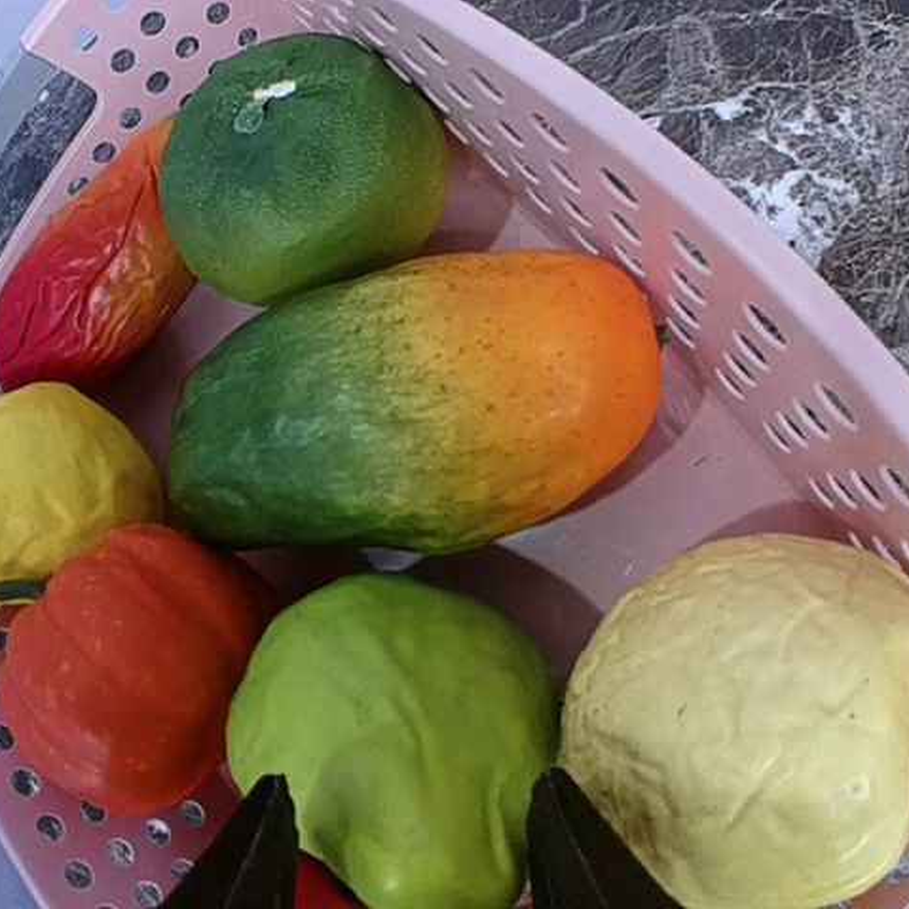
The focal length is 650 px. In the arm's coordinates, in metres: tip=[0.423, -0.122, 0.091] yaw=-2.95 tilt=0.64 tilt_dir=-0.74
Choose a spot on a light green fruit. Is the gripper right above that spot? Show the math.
Light green fruit: at (395, 739)
Spot straight below the gripper: (413, 801)
Gap right in the image ≈ -0.004 m
Gap up in the image ≈ 0.009 m
Image right, in the arm's axes = (cos(yaw), sin(yaw)) = (cos(-2.95), sin(-2.95)) = (-0.982, -0.190)
Image up, in the arm's axes = (-sin(yaw), cos(yaw)) = (0.190, -0.982)
Move = gap right · image right + gap up · image up = -0.004 · (-0.982, -0.190) + 0.009 · (0.190, -0.982) = (0.006, -0.008) m
Goal = tip + move = (0.423, -0.122) + (0.006, -0.008) = (0.429, -0.130) m
Length of the move = √(0.006² + (-0.008)²) = 0.010 m
Lined up (within 0.02 m)? 0.010 < 0.02, so yes
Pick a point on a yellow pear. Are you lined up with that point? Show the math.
Yellow pear: at (16, 496)
Spot straight below the gripper: (413, 801)
Gap right in the image ≈ -0.119 m
Gap up in the image ≈ 0.050 m
Image right, in the arm's axes = (cos(yaw), sin(yaw)) = (cos(-2.95), sin(-2.95)) = (-0.982, -0.190)
Image up, in the arm's axes = (-sin(yaw), cos(yaw)) = (0.190, -0.982)
Move = gap right · image right + gap up · image up = -0.119 · (-0.982, -0.190) + 0.050 · (0.190, -0.982) = (0.126, -0.026) m
Goal = tip + move = (0.423, -0.122) + (0.126, -0.026) = (0.549, -0.148) m
Length of the move = √(0.126² + (-0.026)²) = 0.129 m
Lined up (within 0.02 m)? 0.129 ≥ 0.02, so no
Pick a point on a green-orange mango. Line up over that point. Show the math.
Green-orange mango: at (414, 397)
Spot straight below the gripper: (413, 801)
Gap right in the image ≈ -0.005 m
Gap up in the image ≈ 0.066 m
Image right, in the arm's axes = (cos(yaw), sin(yaw)) = (cos(-2.95), sin(-2.95)) = (-0.982, -0.190)
Image up, in the arm's axes = (-sin(yaw), cos(yaw)) = (0.190, -0.982)
Move = gap right · image right + gap up · image up = -0.005 · (-0.982, -0.190) + 0.066 · (0.190, -0.982) = (0.017, -0.064) m
Goal = tip + move = (0.423, -0.122) + (0.017, -0.064) = (0.440, -0.186) m
Length of the move = √(0.017² + (-0.064)²) = 0.066 m
Already lined up (within 0.02 m)? 0.066 ≥ 0.02, so no
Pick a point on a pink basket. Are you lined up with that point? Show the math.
Pink basket: at (718, 245)
Spot straight below the gripper: (413, 801)
Gap right in the image ≈ 0.048 m
Gap up in the image ≈ 0.077 m
Image right, in the arm's axes = (cos(yaw), sin(yaw)) = (cos(-2.95), sin(-2.95)) = (-0.982, -0.190)
Image up, in the arm's axes = (-sin(yaw), cos(yaw)) = (0.190, -0.982)
Move = gap right · image right + gap up · image up = 0.048 · (-0.982, -0.190) + 0.077 · (0.190, -0.982) = (-0.033, -0.085) m
Goal = tip + move = (0.423, -0.122) + (-0.033, -0.085) = (0.390, -0.207) m
Length of the move = √((-0.033)² + (-0.085)²) = 0.091 m
Lined up (within 0.02 m)? 0.091 ≥ 0.02, so no
